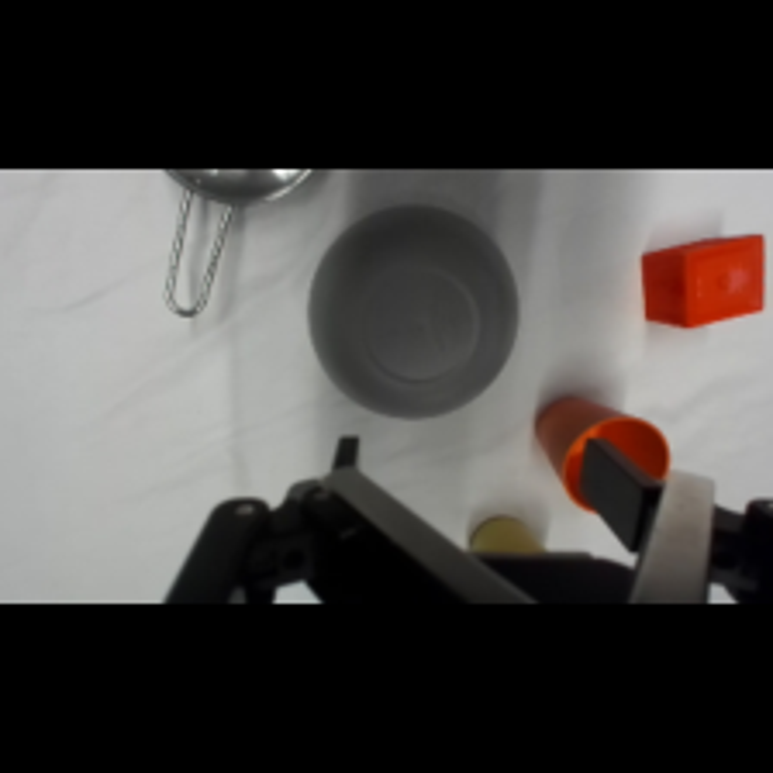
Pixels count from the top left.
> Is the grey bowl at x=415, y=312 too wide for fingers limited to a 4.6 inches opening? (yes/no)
yes
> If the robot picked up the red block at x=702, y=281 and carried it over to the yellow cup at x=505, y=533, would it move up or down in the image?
down
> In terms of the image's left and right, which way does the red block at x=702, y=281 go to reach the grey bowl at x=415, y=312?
left
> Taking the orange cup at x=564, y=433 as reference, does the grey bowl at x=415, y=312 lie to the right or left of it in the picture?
left
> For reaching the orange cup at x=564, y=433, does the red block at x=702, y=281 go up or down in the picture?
down
